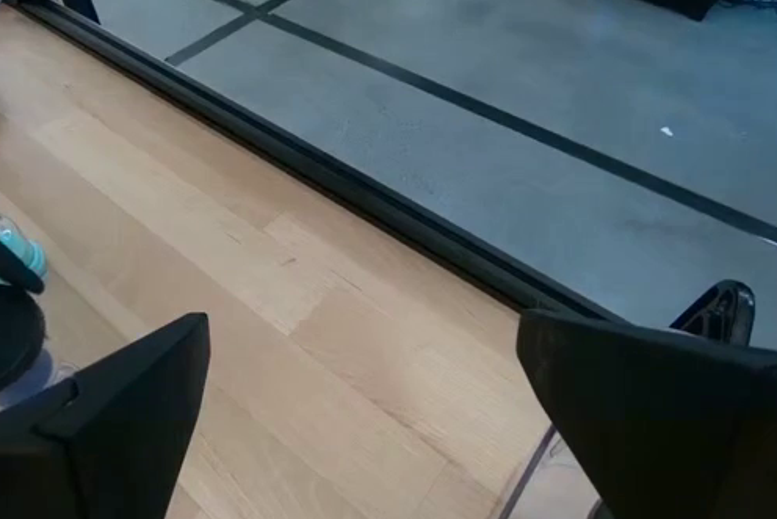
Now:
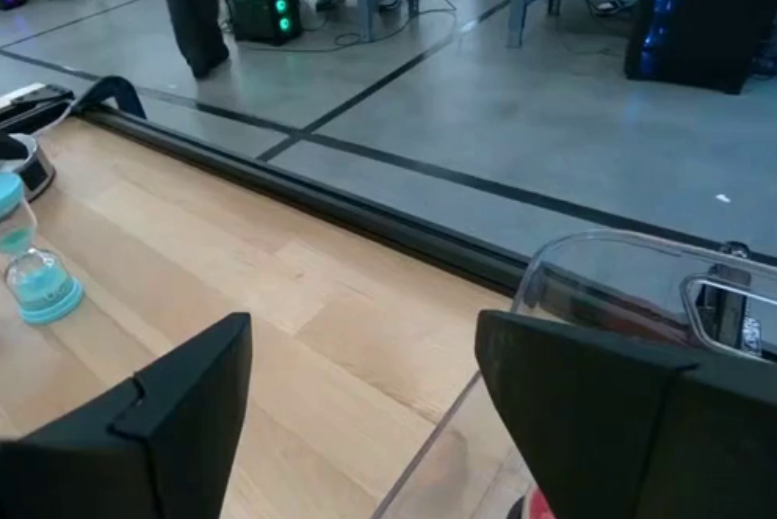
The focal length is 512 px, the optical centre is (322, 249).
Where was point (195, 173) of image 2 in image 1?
[164, 108]
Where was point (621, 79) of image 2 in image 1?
out of view
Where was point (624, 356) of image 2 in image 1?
on the gripper
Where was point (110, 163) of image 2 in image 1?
[59, 82]
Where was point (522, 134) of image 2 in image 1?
[488, 40]
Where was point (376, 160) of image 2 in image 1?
[336, 53]
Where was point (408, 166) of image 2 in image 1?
[368, 64]
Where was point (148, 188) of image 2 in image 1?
[109, 123]
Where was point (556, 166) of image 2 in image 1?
[518, 81]
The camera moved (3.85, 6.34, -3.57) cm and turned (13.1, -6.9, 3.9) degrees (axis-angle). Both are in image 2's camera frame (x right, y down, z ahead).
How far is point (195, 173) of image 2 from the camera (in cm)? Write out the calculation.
Match in image 1: (164, 108)
Lens distortion: small
With the camera's turn undone = (164, 108) rotated by (-13.1, 6.9, -3.9) degrees = (229, 239)
Shift in y = 239 − 173 = 66 px
Pixels from centre = 239 − 249 = -10 px
Depth = (focal length × move down − pixels from centre × move ahead) ÷ shift = (512 × 6.34 − (-10) × (-3.57)) ÷ 66 = (3246.08 − 35.7) ÷ 66 = 3210.38 ÷ 66 = 48.6 cm
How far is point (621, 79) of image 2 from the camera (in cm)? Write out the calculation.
Match in image 1: out of view, so can't triangulate
Depth ≈ 238.8 cm
